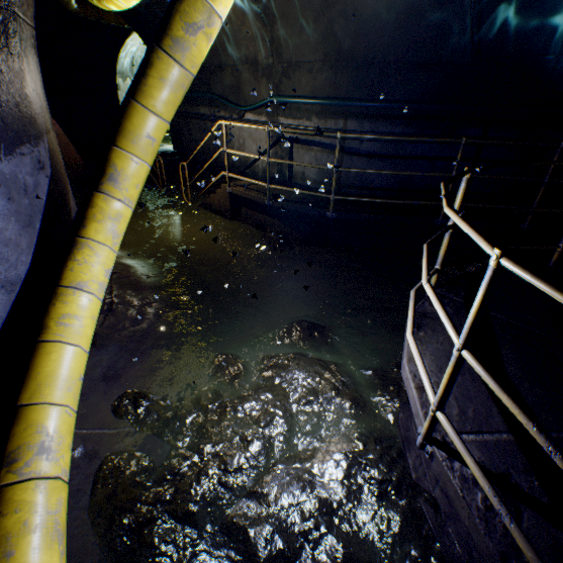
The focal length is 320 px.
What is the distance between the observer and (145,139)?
3.04 meters

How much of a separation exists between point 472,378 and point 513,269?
1.45 meters

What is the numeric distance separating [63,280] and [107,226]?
0.60 meters

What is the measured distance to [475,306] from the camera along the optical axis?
1.47 meters

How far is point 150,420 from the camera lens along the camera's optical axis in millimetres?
2907

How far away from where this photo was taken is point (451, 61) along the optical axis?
5.50 metres

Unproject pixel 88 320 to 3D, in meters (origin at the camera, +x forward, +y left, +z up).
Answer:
(2.65, 1.58, -0.33)

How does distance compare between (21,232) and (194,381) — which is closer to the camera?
(21,232)

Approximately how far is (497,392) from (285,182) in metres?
6.81

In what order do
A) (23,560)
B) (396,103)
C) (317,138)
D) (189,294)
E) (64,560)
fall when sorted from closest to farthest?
1. (23,560)
2. (64,560)
3. (189,294)
4. (396,103)
5. (317,138)

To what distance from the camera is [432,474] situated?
7.70 feet

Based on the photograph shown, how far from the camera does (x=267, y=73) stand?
6.97 meters

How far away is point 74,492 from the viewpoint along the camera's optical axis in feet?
7.60

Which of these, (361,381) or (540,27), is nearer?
(361,381)

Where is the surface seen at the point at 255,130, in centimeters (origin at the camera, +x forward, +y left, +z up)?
(790, 63, 359)

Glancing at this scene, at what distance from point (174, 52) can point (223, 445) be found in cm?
332

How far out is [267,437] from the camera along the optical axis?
2718mm

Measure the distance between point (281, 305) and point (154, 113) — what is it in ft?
9.61

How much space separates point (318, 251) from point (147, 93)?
4.08m

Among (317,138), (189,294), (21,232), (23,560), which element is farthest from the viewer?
(317,138)

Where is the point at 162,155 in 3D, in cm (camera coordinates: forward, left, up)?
(1052, 380, 401)

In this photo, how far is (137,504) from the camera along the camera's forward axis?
2.24 meters

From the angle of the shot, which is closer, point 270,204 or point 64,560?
point 64,560
